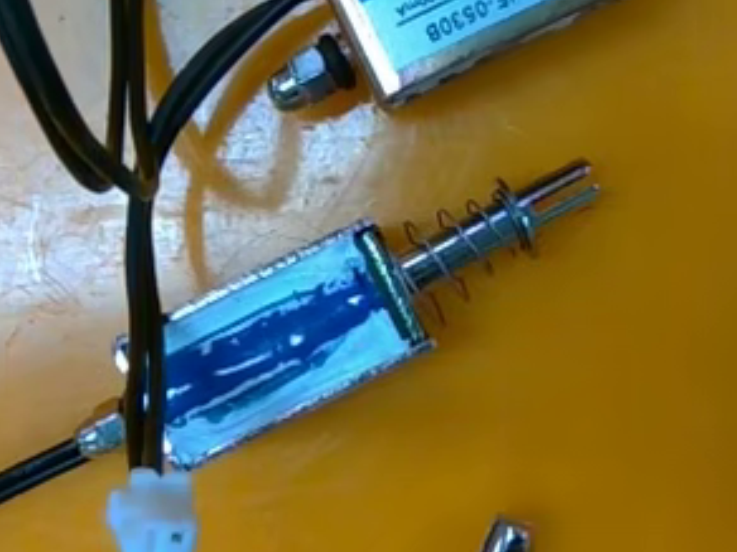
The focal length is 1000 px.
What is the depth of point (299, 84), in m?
0.102
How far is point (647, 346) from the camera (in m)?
0.117
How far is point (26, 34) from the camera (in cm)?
6.6
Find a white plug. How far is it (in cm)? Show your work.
Position in the image: (155, 525)
Opposite edges: (109, 525), (195, 525)
Size in the image = 195 - 109 = 86 px
True size ~ 1.1 cm
Depth = focal length * true size / size in the image = 1000 * 1.1 / 86 = 12.8 cm
